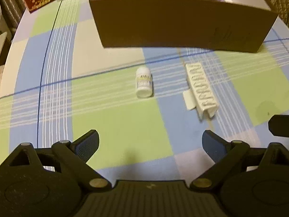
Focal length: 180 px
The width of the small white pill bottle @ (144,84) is 0.03 m.
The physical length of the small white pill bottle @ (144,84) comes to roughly 0.05 m.
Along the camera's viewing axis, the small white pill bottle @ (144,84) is 0.28 m out.
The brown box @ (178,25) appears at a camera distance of 0.29 m.
